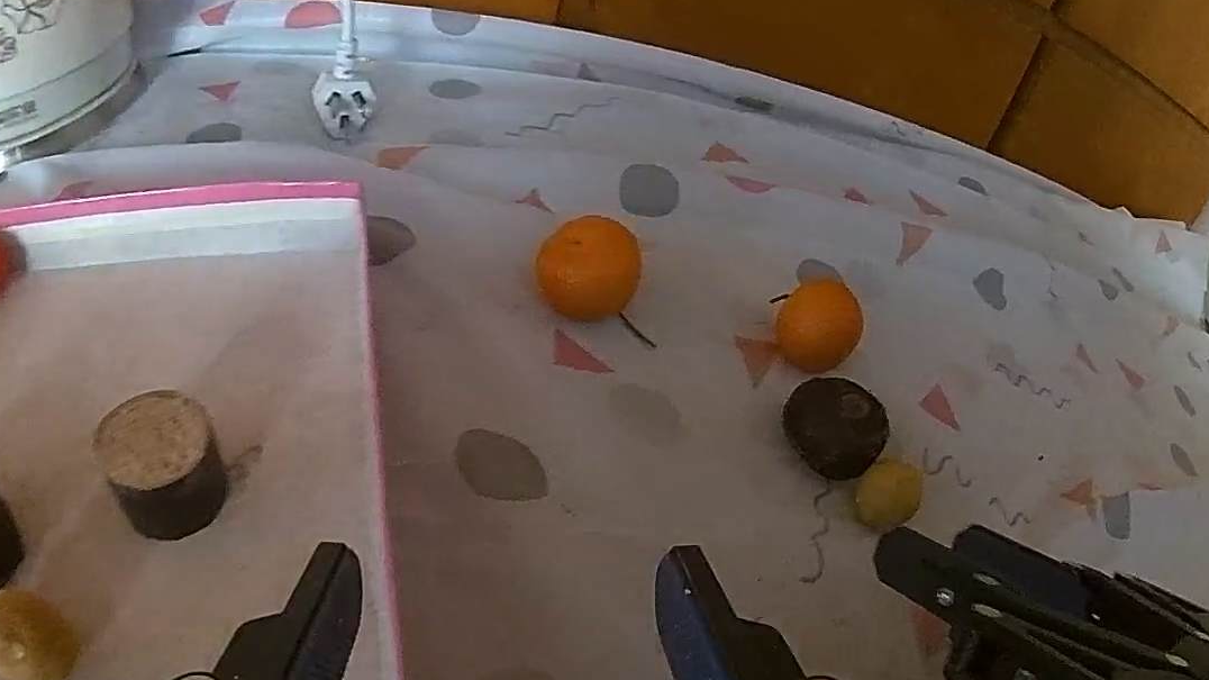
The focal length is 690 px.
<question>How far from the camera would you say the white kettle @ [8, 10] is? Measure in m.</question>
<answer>It's roughly 0.236 m from the lens.</answer>
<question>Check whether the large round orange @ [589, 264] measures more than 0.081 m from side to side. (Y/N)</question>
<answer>N.</answer>
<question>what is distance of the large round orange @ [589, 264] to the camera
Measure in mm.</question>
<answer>About 248 mm.</answer>
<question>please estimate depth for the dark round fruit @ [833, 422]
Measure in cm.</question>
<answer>I'd say 22.8 cm.</answer>
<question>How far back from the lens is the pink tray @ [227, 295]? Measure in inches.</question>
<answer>I'd estimate 9.5 in.</answer>
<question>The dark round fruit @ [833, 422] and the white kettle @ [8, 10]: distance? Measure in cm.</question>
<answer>Straight line: 40.8 cm.</answer>
